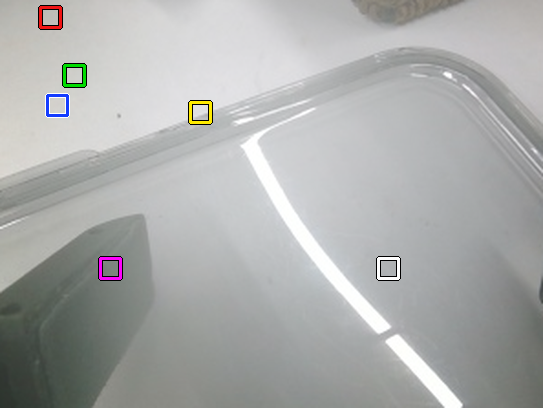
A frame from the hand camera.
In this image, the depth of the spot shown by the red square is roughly 16 cm.
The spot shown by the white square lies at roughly 10 cm from the camera.
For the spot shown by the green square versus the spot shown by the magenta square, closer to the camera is the spot shown by the magenta square.
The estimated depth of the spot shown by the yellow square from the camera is 13 cm.
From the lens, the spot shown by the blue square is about 14 cm away.
